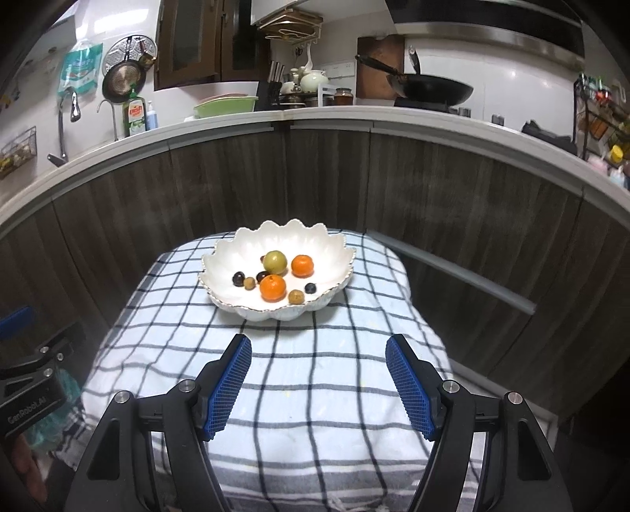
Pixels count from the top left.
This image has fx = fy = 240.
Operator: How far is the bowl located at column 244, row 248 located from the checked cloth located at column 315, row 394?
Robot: 0.345m
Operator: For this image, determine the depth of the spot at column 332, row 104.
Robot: 1.069m
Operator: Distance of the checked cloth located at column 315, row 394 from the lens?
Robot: 0.274m
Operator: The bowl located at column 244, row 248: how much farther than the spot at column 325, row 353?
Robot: 0.178m
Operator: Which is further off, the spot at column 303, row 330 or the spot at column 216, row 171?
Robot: The spot at column 216, row 171
